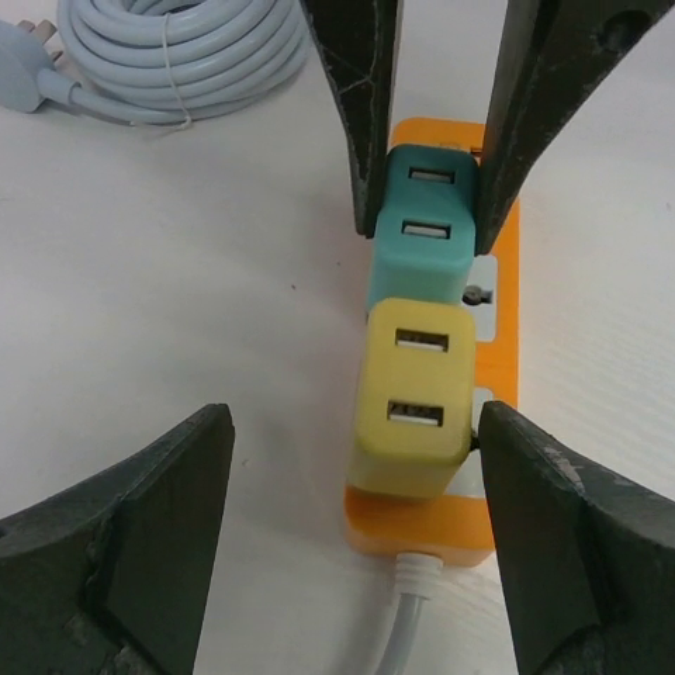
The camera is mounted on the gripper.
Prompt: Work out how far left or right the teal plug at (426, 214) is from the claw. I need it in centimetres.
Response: Right: 1.8 centimetres.

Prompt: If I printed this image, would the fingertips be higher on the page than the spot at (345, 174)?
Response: No.

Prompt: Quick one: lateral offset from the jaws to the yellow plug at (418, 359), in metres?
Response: Right: 0.014 metres.

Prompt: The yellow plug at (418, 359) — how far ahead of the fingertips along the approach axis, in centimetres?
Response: About 0.6 centimetres.

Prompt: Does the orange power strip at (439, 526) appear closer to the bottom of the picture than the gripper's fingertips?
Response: Yes.

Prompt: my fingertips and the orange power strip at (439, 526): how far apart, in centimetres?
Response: About 4.4 centimetres.

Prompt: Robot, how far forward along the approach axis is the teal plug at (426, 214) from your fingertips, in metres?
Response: About 0.044 metres.

